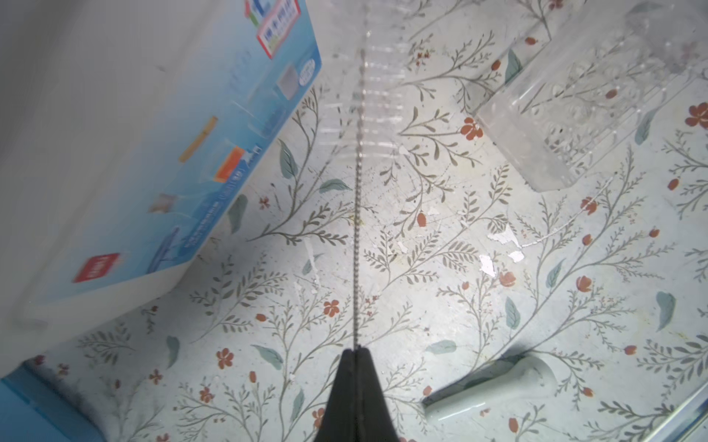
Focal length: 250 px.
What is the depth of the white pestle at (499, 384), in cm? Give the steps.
Real size ~ 7.8 cm
Endpoints: (446, 397), (552, 372)
Size in pixels = sqrt((552 - 446)**2 + (397 - 372)**2) = 109 px
Depth = focal length * real size / size in pixels = 250 * 7.8 / 109 = 17.9 cm
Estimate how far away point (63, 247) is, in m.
0.099
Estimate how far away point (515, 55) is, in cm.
19.8
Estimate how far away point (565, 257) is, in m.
0.196
